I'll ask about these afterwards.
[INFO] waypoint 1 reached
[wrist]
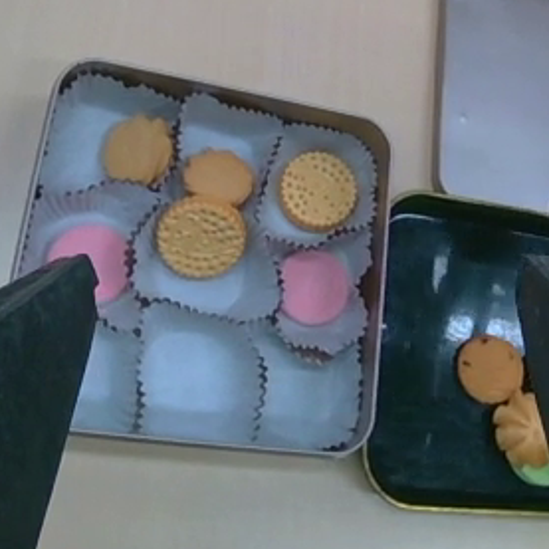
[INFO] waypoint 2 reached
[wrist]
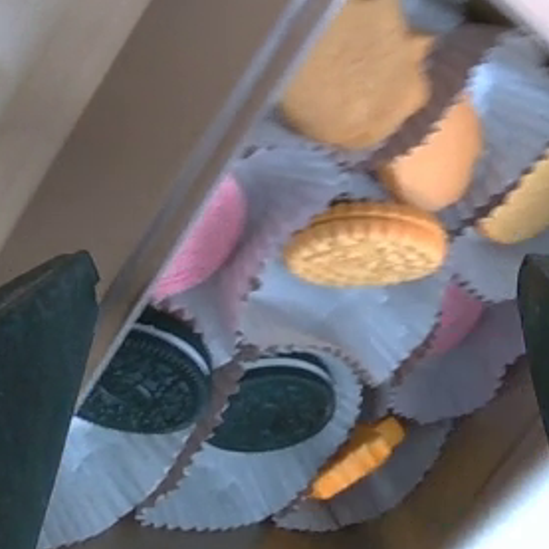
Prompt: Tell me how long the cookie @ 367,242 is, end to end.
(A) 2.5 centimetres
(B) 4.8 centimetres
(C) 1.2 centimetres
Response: B

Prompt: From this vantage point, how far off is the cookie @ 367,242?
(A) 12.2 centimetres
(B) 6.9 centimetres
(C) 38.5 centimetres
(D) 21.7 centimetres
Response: D

